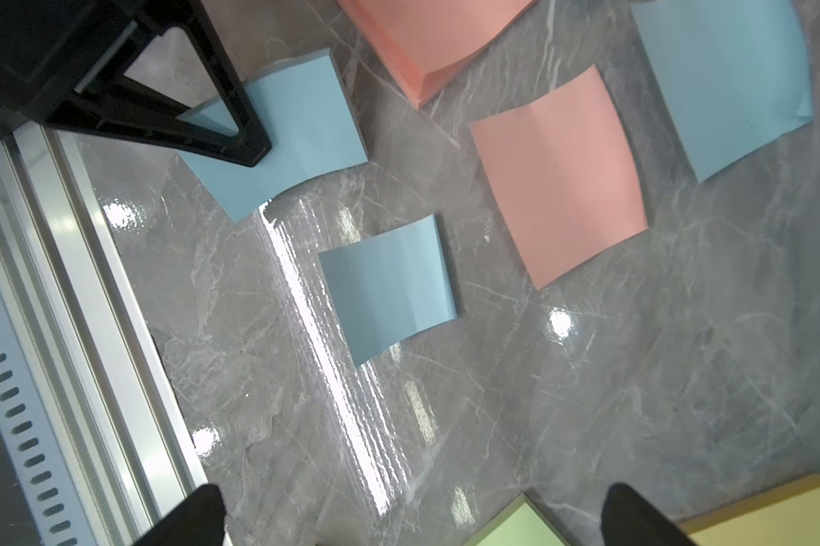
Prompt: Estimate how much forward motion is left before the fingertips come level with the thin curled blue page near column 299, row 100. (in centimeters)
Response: 12.6 cm

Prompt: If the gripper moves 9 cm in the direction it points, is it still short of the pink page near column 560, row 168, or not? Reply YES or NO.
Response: YES

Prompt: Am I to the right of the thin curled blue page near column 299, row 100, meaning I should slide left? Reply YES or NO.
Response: YES

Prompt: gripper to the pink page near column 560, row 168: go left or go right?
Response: right

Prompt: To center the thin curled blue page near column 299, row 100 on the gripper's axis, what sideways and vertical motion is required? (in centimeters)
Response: 5.2 cm to the left and 7.7 cm up

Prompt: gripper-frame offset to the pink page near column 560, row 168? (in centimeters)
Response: 7.0 cm to the right, 4.8 cm up and 13.3 cm forward

